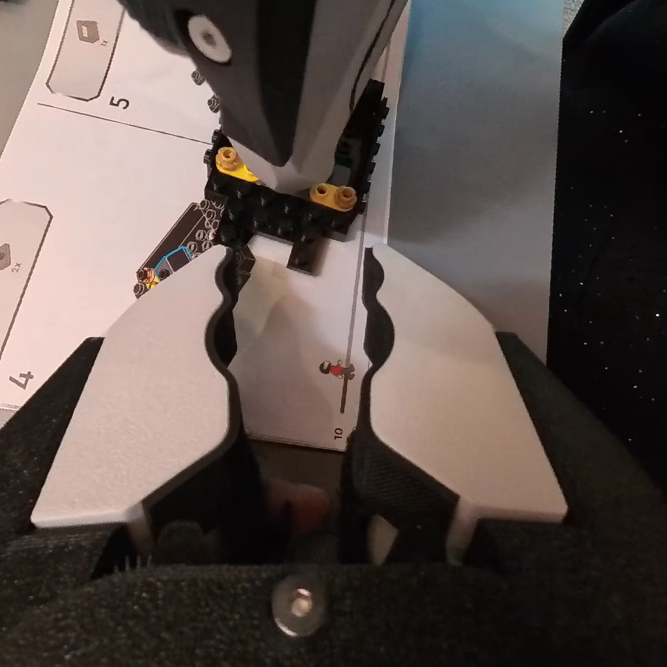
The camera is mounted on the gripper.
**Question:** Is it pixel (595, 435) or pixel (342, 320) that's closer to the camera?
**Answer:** Pixel (595, 435)

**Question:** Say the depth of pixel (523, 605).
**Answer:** 5.4cm

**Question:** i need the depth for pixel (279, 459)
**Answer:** 13.9cm

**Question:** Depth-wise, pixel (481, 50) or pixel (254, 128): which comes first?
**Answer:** Pixel (254, 128)

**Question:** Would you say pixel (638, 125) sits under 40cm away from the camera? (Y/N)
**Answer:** Y

